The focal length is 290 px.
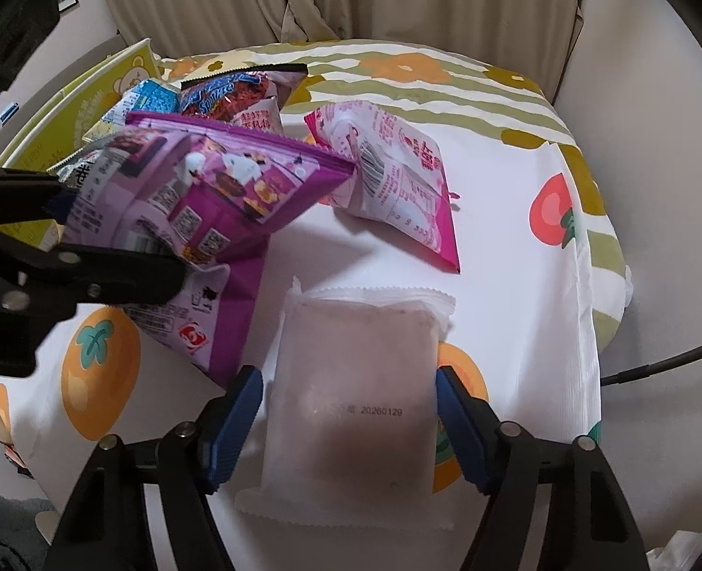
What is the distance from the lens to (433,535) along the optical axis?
0.085m

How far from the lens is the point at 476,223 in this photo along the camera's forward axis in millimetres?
160

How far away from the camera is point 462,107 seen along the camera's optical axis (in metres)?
0.548

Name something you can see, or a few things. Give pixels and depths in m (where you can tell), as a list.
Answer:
- pink bag [390,174]: 0.132 m
- green box [63,112]
- clear packet [358,390]
- table [508,276]: 0.142 m

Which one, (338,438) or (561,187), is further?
(561,187)

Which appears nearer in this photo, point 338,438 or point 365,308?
point 338,438

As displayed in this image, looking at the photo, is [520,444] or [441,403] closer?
[520,444]

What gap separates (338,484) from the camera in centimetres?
8.1

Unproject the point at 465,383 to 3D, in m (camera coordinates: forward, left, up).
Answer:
(0.120, -0.053, -0.045)

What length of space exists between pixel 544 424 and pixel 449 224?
0.111 metres

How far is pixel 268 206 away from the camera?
0.094m

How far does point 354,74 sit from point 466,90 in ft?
1.009

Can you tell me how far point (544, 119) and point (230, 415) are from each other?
0.853 meters

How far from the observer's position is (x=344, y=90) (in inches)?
23.31

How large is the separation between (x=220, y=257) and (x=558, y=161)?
23.9 centimetres

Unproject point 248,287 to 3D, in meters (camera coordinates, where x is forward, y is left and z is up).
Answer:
(0.104, 0.039, -0.001)

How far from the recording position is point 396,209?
0.440ft

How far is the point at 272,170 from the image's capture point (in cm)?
9.2
